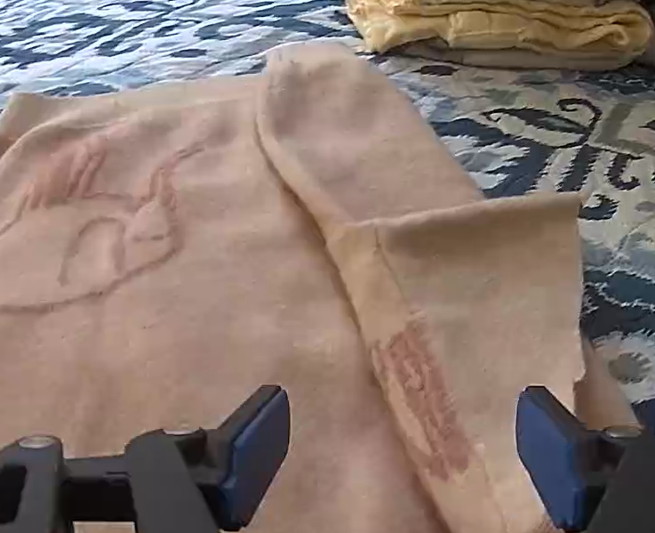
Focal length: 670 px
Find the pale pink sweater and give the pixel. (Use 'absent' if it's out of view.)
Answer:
column 153, row 297
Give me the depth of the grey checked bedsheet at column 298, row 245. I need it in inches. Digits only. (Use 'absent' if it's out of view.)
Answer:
absent
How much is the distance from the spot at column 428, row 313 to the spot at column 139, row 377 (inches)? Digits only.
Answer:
5.3
